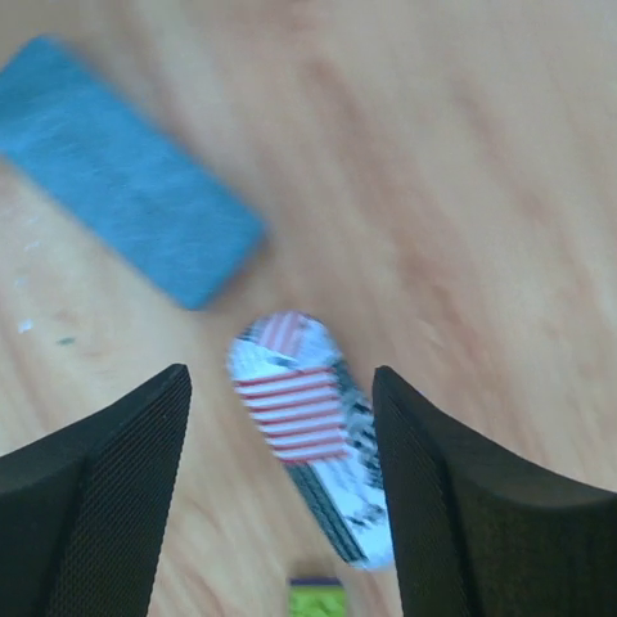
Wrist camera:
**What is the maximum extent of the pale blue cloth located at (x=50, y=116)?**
161 millimetres.

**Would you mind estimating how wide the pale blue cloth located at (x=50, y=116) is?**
63 millimetres.

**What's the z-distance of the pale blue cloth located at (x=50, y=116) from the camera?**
290 millimetres.

